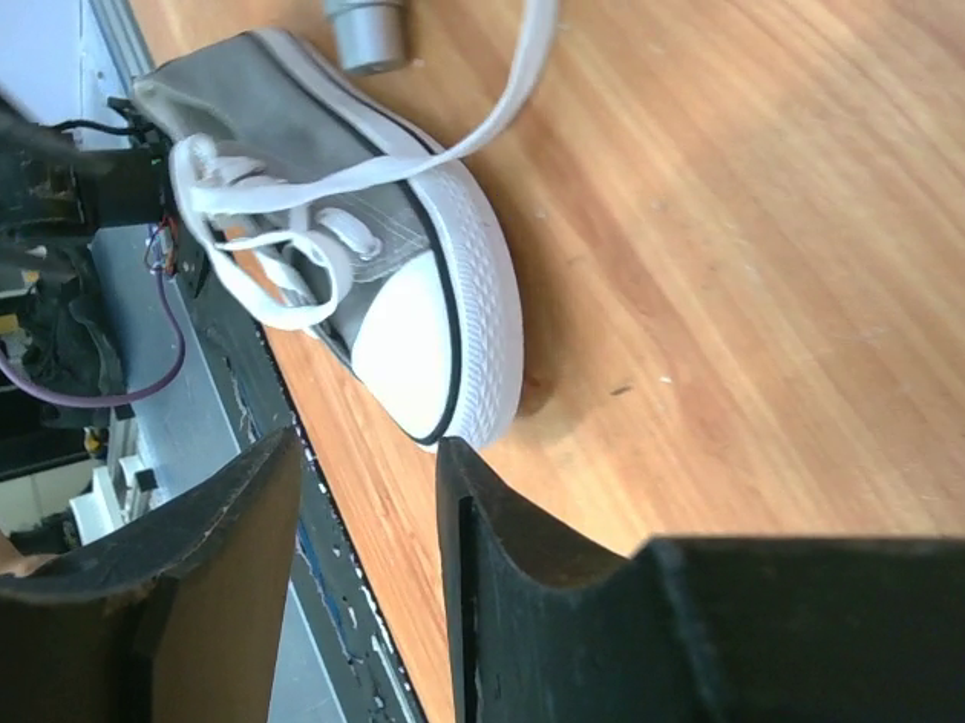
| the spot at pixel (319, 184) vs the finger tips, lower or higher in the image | higher |
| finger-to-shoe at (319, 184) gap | 12 centimeters |
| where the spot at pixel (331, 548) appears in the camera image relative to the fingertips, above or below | below |
